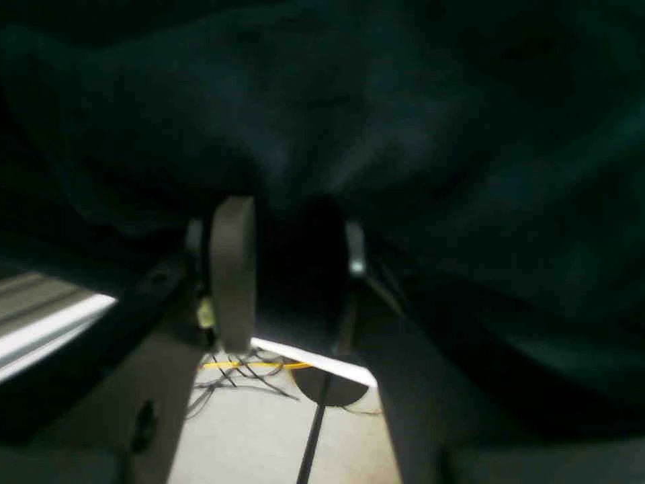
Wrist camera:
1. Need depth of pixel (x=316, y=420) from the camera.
91.7 centimeters.
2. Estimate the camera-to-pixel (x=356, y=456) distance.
106.5 centimeters.
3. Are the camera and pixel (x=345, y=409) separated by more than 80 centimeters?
Yes.
